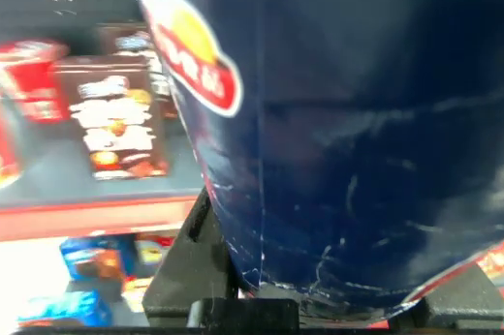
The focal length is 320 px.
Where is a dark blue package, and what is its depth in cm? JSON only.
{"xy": [98, 257], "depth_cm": 68.6}
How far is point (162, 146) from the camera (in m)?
0.381
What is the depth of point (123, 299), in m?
0.676
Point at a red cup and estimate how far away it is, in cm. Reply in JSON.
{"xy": [24, 58], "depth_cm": 43.6}
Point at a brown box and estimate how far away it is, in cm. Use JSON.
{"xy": [105, 83], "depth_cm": 32.3}
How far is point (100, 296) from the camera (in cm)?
61.6
